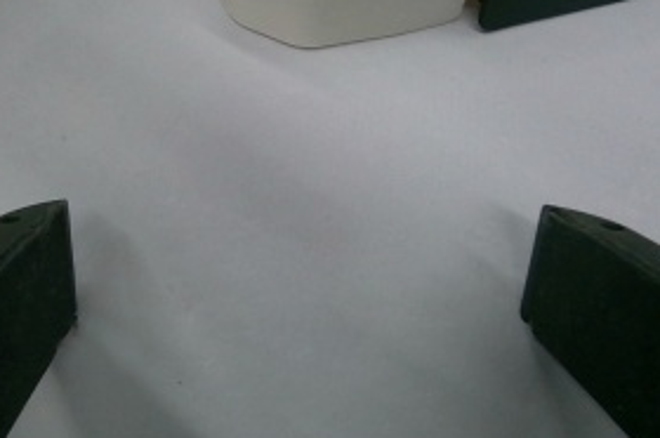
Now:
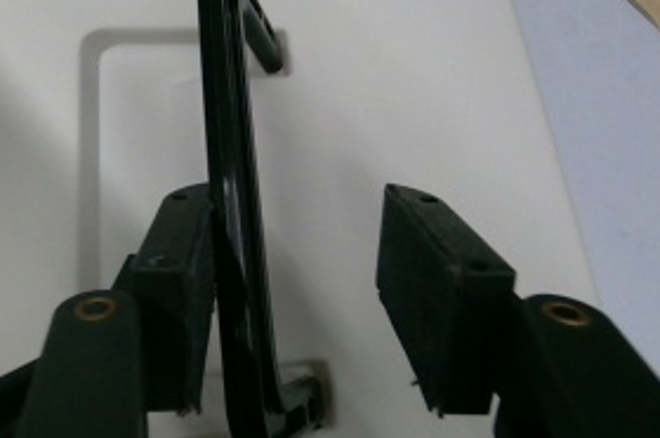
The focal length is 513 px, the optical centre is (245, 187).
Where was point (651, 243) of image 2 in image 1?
out of view
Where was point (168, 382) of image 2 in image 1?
on the gripper
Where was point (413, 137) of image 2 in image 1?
out of view
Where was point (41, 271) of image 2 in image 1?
out of view
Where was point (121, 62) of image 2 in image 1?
out of view
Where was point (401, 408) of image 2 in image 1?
out of view
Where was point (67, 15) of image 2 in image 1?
out of view
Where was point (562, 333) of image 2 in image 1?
on the gripper
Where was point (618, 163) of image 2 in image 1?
out of view
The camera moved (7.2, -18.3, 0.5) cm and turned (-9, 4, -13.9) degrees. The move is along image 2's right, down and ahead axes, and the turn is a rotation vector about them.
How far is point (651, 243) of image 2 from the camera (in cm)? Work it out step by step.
Match in image 1: out of view, so can't triangulate
Depth by eye ~ 18.2 cm
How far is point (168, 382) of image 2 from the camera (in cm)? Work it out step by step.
Match in image 1: it moves with the camera, so can't triangulate
Depth by eye ~ 7.5 cm
